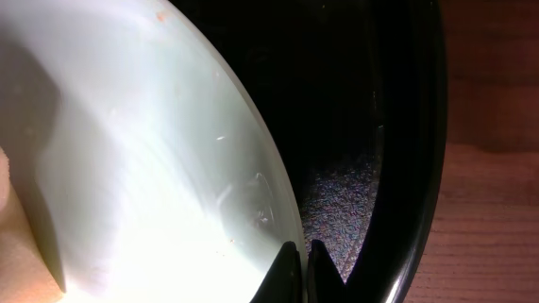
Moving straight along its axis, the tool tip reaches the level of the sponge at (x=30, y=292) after 1.4 cm.
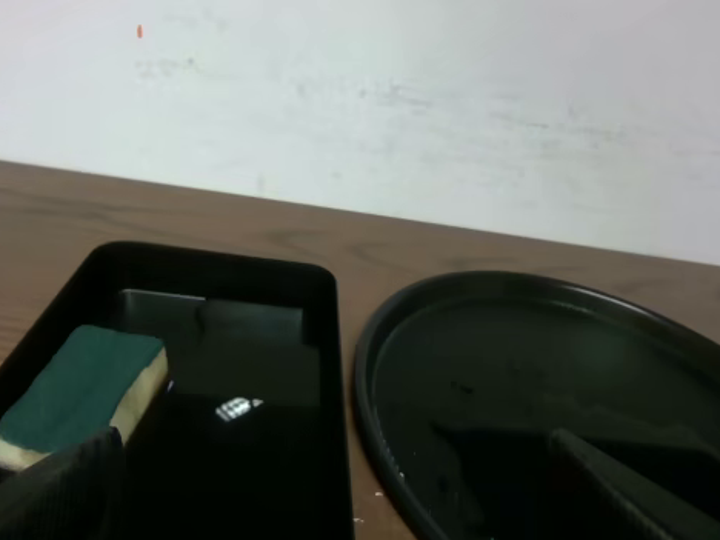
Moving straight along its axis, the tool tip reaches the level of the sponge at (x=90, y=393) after 14.6 cm.
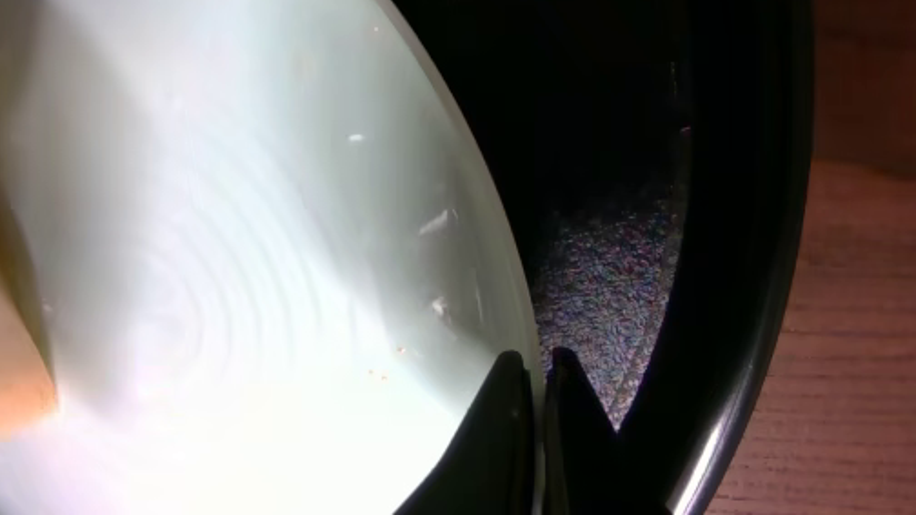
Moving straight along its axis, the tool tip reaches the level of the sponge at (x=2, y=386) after 2.1 cm.
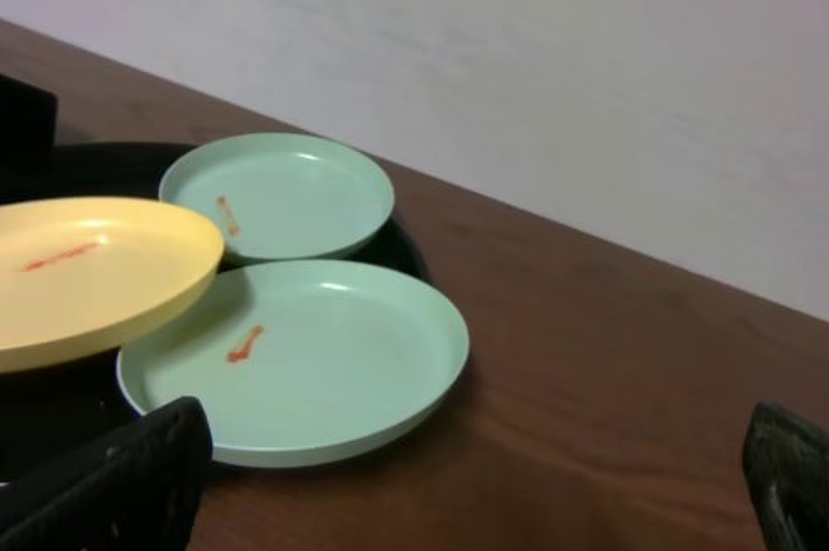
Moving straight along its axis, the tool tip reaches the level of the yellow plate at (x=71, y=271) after 22.0 cm.
